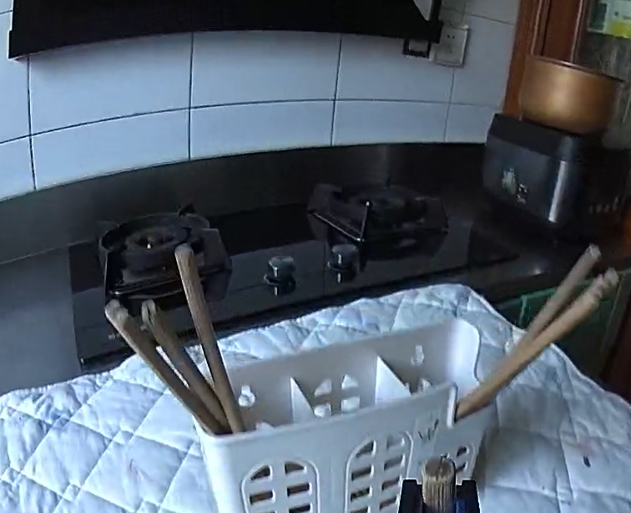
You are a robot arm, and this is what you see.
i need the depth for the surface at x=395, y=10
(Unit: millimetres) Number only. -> 1052
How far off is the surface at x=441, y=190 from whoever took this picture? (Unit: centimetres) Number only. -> 128.5
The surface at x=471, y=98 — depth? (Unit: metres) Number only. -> 1.305
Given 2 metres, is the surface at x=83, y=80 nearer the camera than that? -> Yep.
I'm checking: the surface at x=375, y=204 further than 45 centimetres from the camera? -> Yep.
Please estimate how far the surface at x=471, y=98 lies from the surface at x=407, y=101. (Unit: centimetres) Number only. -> 20.4
